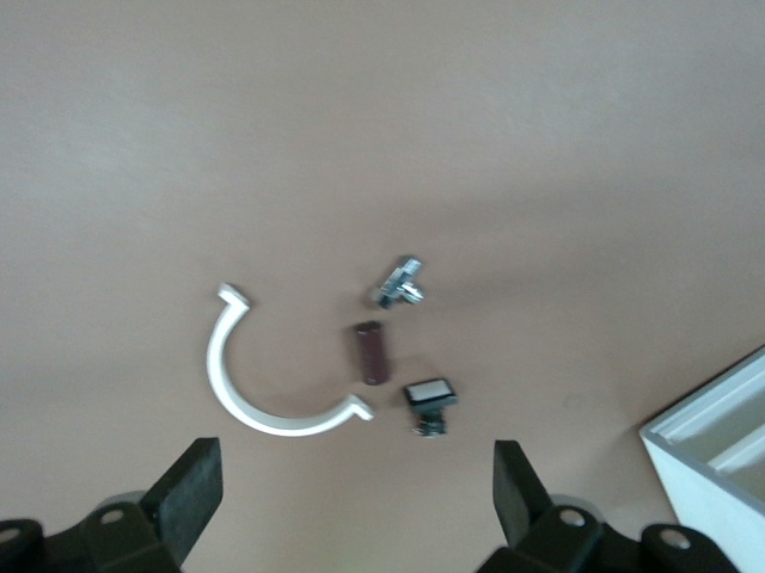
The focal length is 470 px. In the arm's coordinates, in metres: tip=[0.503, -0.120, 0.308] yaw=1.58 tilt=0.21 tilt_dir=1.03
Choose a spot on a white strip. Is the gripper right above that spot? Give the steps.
White strip: pixel (352, 406)
Going straight down, the gripper lands at: (319, 293)
Offset right in the image ≈ 0.028 m
Offset up in the image ≈ -0.119 m
Image right, in the arm's axes = (cos(yaw), sin(yaw)) = (cos(1.58), sin(1.58)) = (-0.009, 1.000)
Image up, in the arm's axes = (-sin(yaw), cos(yaw)) = (-1.000, -0.009)
Move = offset right × image right + offset up × image up = 0.028 × (-0.009, 1.000) + (-0.119) × (-1.000, -0.009) = (0.119, 0.029) m
New position = tip + move = (0.503, -0.120) + (0.119, 0.029) = (0.622, -0.091) m
Length of the move = √(0.119² + 0.029²) = 0.122 m
Lined up (within 0.02 m)? 0.122 ≥ 0.02, so no
